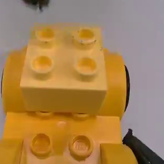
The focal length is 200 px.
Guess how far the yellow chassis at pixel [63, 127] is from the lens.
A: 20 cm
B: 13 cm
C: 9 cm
C
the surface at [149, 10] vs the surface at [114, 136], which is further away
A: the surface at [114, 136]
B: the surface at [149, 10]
B
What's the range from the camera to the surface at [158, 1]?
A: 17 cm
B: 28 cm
A
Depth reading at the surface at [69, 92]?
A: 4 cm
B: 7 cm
B
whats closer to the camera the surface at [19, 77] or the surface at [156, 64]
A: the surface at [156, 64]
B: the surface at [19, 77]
B
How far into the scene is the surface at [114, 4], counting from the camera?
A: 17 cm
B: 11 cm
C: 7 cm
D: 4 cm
A
